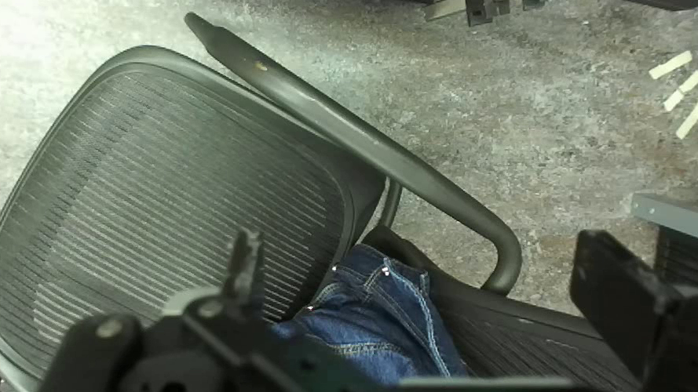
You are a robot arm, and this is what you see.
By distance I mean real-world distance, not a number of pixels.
> I want to know how far the point at (x=502, y=179) is from the point at (x=396, y=94). A rough figure will do.
0.30 meters
> I want to know how far the point at (x=25, y=127) is from the point at (x=79, y=341). A rough figure will do.
1.13 meters
> I want to know how far the point at (x=568, y=176) is from the point at (x=229, y=207). A rough figure will do.
0.84 meters
> How far is the point at (x=396, y=94) from where the picture was taken? A rough figure will do.
1.20 meters
> am i right that the point at (x=25, y=127) is further from camera than the point at (x=568, y=176)
Reply YES or NO.
NO
